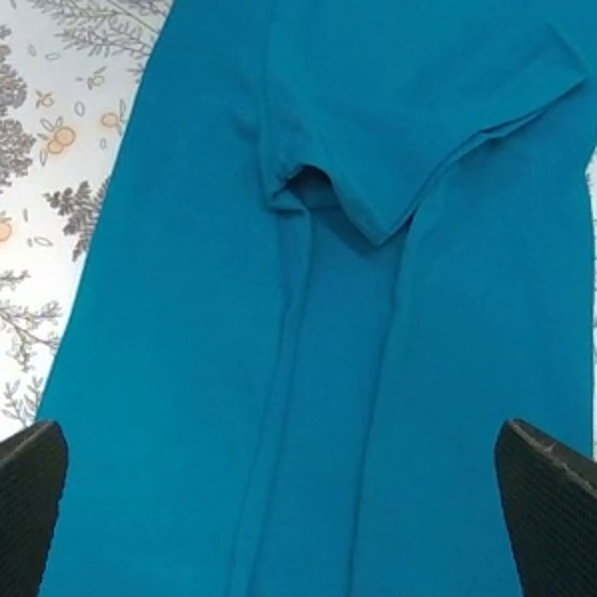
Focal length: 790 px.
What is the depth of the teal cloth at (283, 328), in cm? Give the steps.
Actual size ~ 23.0 cm
Edge pixels: (73, 317), (590, 344)
Apparent size = sqrt((590 - 73)**2 + (344 - 317)**2) = 518 px
Depth = focal length * actual size / apparent size = 790 * 23.0 / 518 = 35.1 cm
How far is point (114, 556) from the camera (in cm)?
31.5
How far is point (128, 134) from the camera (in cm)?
38.9
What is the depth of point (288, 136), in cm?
38.2
